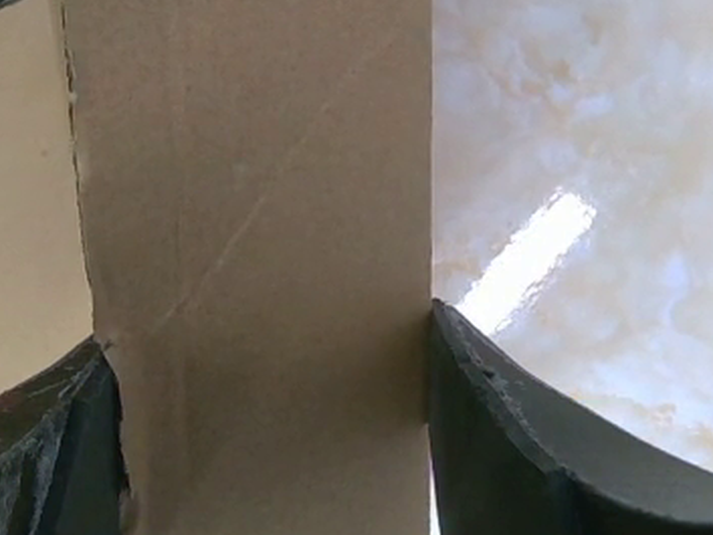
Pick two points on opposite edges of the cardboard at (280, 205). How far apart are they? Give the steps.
True span ≈ 5.1 cm
Opposite edges: (81, 205), (427, 205)
Span in pixels = 427 - 81 = 346 px
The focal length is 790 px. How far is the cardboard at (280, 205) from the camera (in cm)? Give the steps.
Distance from the camera = focal length · true span / span in pixels = 790 · 5.1 / 346 = 11.6 cm
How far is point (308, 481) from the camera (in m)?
0.125
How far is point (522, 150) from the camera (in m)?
0.293
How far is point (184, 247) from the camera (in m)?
0.116
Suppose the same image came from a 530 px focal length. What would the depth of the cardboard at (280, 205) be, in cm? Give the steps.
Distance from the camera = focal length · true span / span in pixels = 530 · 5.1 / 346 = 7.8 cm
